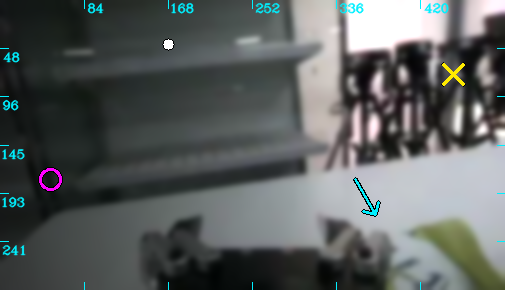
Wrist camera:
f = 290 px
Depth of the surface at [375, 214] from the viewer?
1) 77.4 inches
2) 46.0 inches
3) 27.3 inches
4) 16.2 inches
4
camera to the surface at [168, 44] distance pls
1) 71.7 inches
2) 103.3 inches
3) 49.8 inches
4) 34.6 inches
3
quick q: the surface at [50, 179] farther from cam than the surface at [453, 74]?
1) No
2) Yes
1
